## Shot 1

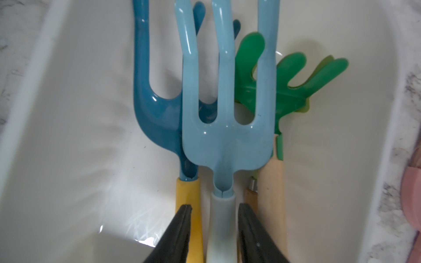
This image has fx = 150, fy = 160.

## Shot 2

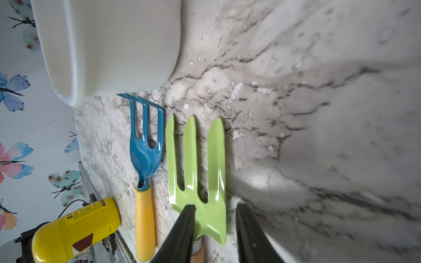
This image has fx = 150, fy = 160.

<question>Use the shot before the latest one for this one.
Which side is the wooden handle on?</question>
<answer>right</answer>
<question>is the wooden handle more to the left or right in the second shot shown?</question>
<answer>left</answer>
